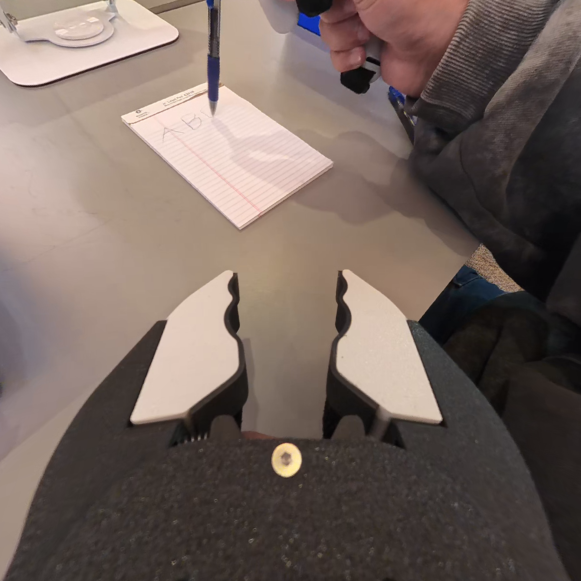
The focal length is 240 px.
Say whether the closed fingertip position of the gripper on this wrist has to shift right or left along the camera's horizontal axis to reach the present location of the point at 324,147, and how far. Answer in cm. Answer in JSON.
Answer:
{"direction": "right", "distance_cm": 3.9}

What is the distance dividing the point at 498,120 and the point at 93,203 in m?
0.34

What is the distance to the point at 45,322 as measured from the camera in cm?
17.6

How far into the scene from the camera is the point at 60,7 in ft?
1.23

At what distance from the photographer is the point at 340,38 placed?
199 millimetres

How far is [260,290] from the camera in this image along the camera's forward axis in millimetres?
196

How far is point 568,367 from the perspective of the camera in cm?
21.0

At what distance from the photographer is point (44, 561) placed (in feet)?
0.13

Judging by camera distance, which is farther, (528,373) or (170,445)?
(528,373)

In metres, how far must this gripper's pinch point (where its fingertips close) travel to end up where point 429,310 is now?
0.29

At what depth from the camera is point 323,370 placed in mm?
172

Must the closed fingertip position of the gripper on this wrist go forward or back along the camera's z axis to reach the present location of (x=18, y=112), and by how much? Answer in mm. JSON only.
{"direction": "forward", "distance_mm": 127}

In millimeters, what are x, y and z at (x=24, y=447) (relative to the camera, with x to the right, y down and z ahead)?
(-158, 93, 145)

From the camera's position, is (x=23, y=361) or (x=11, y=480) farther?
(x=23, y=361)

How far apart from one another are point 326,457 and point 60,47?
0.55 metres

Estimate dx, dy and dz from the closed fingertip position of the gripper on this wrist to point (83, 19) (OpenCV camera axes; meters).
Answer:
(-0.290, -0.373, 0.201)

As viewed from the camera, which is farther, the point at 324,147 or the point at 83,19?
the point at 83,19

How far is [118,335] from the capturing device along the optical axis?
175 millimetres

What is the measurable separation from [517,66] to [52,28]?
1.810 ft

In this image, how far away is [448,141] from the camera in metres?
0.22

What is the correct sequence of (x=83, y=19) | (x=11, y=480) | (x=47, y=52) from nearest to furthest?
(x=11, y=480) → (x=47, y=52) → (x=83, y=19)

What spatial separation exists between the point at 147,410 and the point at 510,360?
1.067ft

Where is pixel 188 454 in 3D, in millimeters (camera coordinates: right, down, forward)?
(-21, 33, 50)

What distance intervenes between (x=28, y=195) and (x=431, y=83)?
356 millimetres

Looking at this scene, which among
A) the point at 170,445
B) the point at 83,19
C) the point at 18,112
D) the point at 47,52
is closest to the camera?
the point at 170,445

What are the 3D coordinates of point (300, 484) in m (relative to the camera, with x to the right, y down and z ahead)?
(0.002, 0.036, 0.045)
